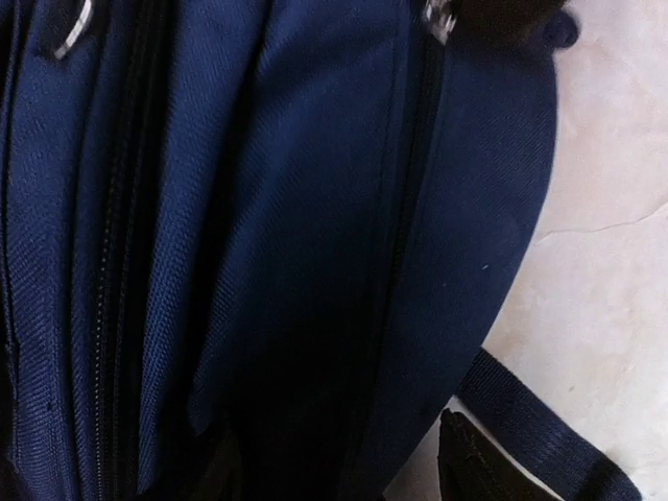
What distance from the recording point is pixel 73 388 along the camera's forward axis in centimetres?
7.5

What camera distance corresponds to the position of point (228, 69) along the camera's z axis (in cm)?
8.4

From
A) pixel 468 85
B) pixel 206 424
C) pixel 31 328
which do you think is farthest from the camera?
pixel 468 85

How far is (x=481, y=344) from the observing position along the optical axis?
0.435ft

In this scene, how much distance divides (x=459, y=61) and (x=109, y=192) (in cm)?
12.0

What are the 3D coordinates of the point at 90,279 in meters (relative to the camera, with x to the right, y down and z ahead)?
(-0.060, 0.007, 0.076)

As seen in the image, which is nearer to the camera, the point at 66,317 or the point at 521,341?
the point at 66,317

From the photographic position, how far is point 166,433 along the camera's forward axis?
3.52 inches

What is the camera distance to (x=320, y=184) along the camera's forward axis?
0.104m

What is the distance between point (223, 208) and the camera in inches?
3.68

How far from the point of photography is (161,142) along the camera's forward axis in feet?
0.271

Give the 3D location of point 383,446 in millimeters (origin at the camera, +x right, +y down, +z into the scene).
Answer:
(18, 73, 125)

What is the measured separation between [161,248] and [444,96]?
0.331 ft

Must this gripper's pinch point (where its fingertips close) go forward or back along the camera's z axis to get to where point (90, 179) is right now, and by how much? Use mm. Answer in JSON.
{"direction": "back", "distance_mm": 19}

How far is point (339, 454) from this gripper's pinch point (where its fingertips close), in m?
0.032

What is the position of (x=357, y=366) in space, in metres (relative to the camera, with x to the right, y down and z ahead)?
(0.007, 0.038, 0.116)

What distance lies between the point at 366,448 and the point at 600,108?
0.570ft

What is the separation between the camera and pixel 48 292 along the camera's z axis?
2.82 inches

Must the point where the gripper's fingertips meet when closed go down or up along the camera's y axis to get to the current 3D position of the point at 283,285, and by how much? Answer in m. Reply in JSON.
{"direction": "up", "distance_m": 0.041}

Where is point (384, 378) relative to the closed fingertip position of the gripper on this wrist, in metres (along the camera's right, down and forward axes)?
(0.016, -0.007, 0.027)

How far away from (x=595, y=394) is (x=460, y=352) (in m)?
0.060

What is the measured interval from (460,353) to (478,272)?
0.031m

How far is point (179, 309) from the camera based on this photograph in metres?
0.087

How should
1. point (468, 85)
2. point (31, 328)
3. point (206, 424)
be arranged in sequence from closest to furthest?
1. point (31, 328)
2. point (206, 424)
3. point (468, 85)

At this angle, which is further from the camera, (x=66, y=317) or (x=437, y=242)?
(x=437, y=242)

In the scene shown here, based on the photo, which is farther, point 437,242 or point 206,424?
point 437,242
